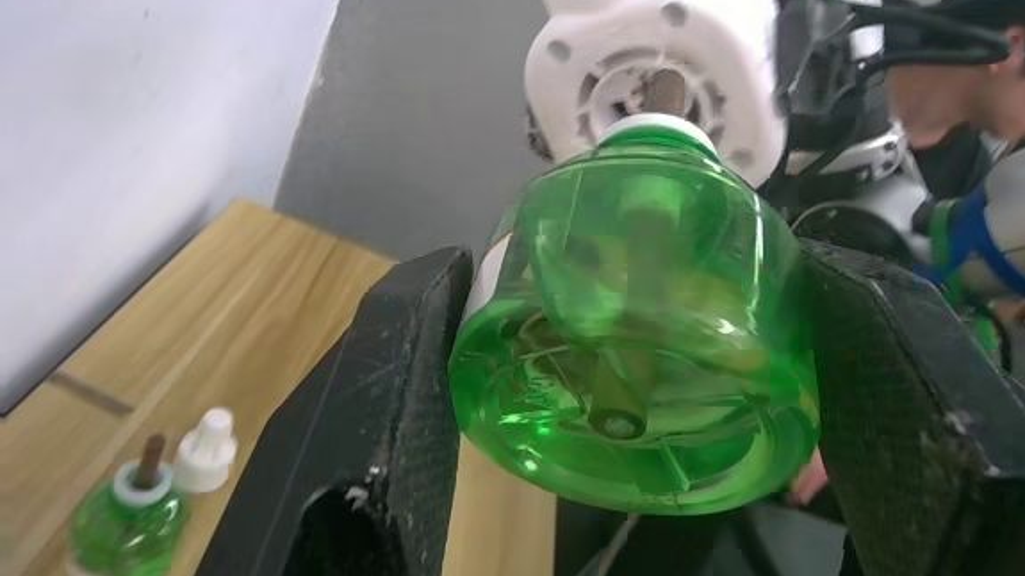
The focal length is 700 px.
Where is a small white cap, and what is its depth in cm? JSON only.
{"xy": [205, 443], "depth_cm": 32.9}
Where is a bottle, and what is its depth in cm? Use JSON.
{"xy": [635, 314], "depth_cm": 7.3}
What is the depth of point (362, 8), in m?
0.682
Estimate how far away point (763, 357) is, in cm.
7.4
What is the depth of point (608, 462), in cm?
9.2
